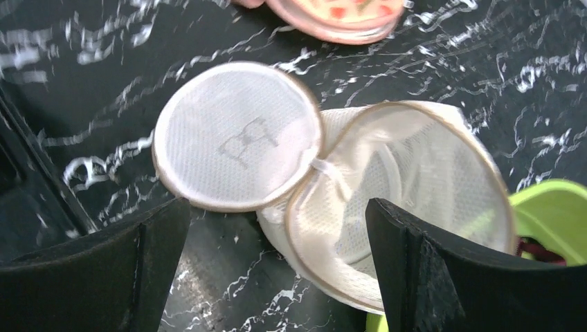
Forward distance along the gripper's pointing direction, fingertips to the green basket at x=549, y=204 in inches? Leave out the unit.
Answer: 3.3
How far laterally do the gripper fingers have to travel to be aligned with the green basket at x=549, y=204 in inches?
Answer: right 11.0
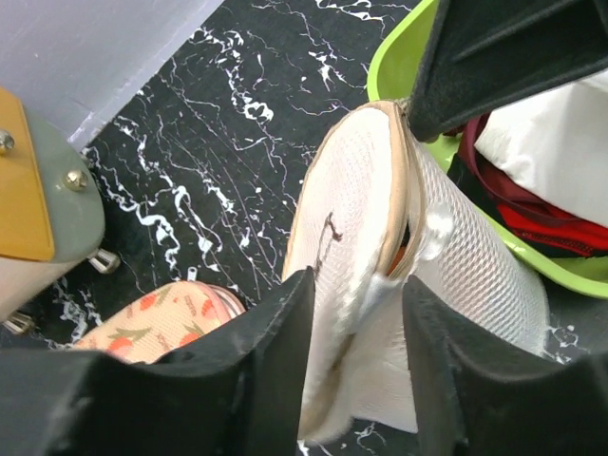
Forward distance along the gripper's pointing direction, fingertips to the flamingo-patterned pouch at x=189, y=308 in inches? Leave out the unit.
Answer: 4.1
How far laterally do the gripper fingers have to travel to be aligned with the flamingo-patterned pouch at x=189, y=308 in inches?
Answer: left 6.1
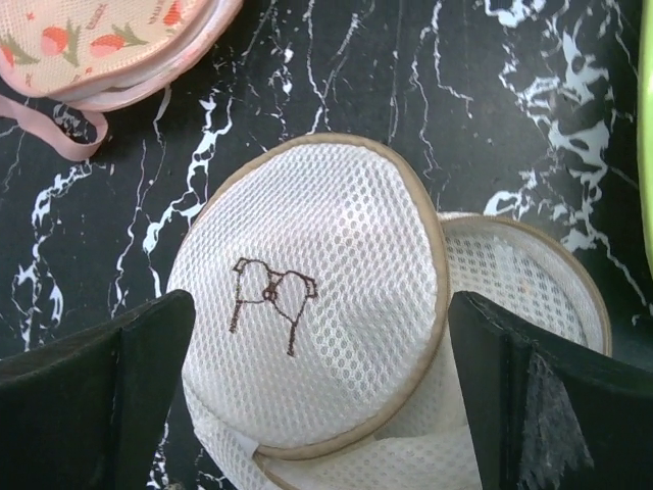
Forward distance along the gripper's pointing direction, fingertips to the bag at x=93, y=55 in inches? Leave out the unit.
Answer: 7.8
How far laterally do the gripper fingers have to travel to be aligned with the bag at x=93, y=55 in inches?
Answer: left 5.9
